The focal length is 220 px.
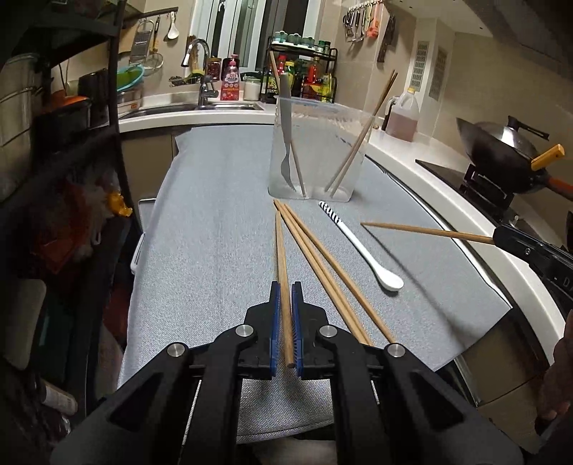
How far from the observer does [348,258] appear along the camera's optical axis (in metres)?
0.253

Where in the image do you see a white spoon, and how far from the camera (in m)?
(362,250), 0.259 m

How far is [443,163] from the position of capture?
620 mm

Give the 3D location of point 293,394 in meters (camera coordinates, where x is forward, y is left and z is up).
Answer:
(0.128, -0.005, -0.118)

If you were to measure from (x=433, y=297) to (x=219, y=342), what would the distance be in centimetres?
25.3

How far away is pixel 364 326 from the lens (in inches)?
7.17

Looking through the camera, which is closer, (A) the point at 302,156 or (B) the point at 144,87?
(A) the point at 302,156

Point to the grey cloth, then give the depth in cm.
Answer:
(214, 222), 27.1 cm

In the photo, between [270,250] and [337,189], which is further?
[337,189]

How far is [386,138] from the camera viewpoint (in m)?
0.710

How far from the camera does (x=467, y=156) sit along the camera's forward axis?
0.683m

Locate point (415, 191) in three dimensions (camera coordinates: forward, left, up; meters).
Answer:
(0.417, -0.282, 0.091)

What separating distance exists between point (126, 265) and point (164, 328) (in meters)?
0.712

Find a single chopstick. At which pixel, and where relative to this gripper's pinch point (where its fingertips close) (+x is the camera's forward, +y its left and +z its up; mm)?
[282, 271], offset (84, 4, -4)

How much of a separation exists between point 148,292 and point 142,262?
0.046 m

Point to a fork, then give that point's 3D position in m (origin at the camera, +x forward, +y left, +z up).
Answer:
[286,142], at (0.293, 0.000, 0.127)

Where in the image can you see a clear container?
(315, 153)

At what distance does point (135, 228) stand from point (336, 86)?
4.115ft

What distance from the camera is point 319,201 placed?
35.0cm

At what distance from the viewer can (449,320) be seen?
188 millimetres

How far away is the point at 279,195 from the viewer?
34.0 cm

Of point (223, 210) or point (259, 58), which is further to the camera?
point (259, 58)
